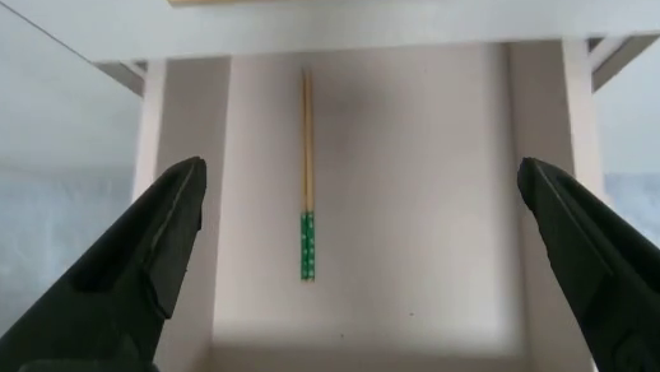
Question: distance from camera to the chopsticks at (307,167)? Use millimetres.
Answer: 431 millimetres.

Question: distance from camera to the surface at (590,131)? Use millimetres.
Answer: 270 millimetres.

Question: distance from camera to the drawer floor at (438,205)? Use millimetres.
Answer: 408 millimetres.

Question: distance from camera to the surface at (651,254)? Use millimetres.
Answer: 79 millimetres.

